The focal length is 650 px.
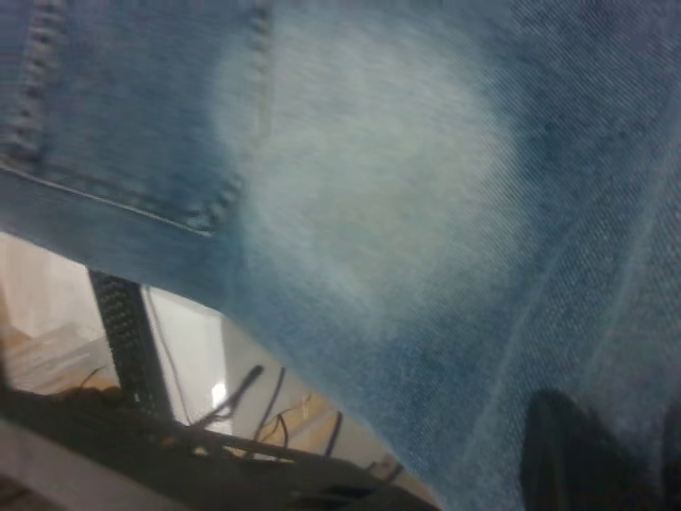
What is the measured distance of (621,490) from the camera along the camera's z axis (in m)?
0.090

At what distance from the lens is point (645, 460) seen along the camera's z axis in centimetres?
11.1

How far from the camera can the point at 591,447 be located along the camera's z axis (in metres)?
0.101

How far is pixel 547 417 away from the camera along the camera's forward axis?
0.366 ft

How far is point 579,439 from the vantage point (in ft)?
0.340
